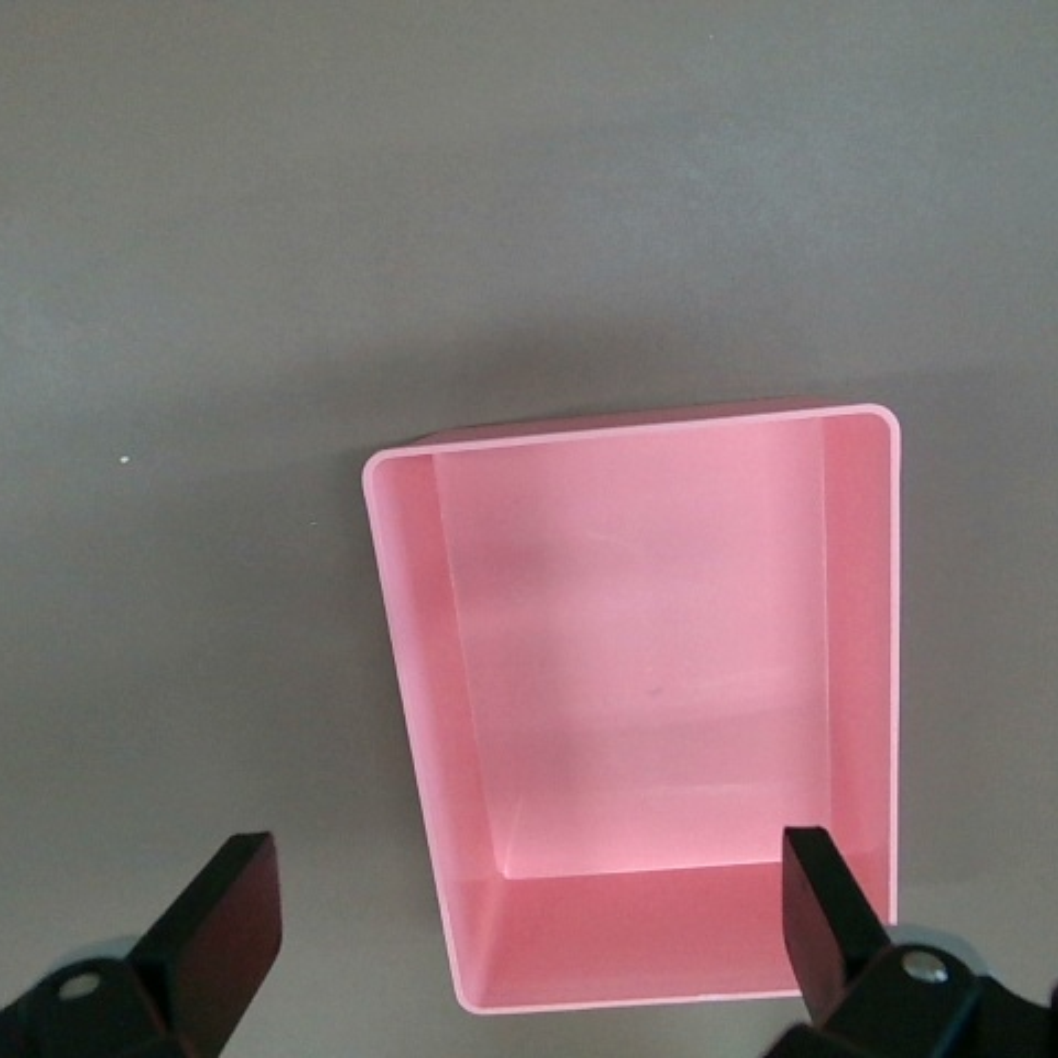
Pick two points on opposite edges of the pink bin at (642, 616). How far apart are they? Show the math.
True span ≈ 24.3 cm
Edges: (409, 731), (896, 687)
Apparent span = sqrt((896 - 409)^2 + (731 - 687)^2) = 489 px
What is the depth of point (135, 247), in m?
0.45
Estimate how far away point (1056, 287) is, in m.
0.45
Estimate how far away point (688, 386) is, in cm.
46.5
